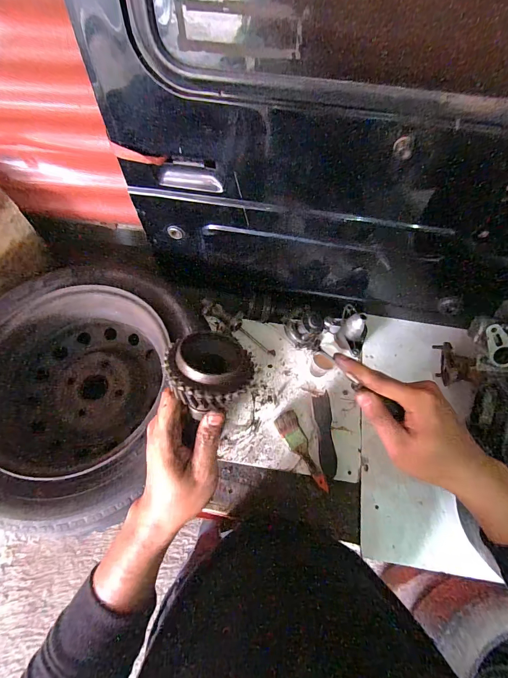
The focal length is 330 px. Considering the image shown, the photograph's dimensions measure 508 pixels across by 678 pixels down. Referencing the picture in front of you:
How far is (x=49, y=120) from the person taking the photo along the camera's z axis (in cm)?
62.1

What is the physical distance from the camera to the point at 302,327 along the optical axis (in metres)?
0.830

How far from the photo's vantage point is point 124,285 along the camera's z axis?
750 millimetres

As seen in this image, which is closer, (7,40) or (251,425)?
(7,40)

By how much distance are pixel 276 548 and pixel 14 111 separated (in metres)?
0.988

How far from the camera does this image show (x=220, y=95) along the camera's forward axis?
499mm

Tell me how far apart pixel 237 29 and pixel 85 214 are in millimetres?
563

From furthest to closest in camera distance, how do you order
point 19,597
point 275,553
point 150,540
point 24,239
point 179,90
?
point 19,597
point 24,239
point 275,553
point 179,90
point 150,540

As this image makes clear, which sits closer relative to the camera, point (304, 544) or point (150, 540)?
point (150, 540)

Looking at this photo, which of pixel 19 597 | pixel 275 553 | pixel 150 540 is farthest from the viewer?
pixel 19 597

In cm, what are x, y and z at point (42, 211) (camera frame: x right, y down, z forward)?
(-51.7, -31.0, 81.2)

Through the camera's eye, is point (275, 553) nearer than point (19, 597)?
Yes

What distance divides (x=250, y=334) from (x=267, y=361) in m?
0.081

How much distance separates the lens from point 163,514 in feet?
0.951

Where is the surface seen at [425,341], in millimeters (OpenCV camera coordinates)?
(428, 6, 831)

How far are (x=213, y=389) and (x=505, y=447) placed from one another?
1.974ft

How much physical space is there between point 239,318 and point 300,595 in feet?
1.963

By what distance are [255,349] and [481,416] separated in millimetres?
493

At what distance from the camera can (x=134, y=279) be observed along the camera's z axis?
75.9cm

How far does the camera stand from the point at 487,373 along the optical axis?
604 millimetres

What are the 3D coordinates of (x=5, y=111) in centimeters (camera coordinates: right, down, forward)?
(-46.9, -42.9, 62.8)

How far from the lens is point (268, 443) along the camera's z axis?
29.40 inches

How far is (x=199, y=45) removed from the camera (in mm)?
438
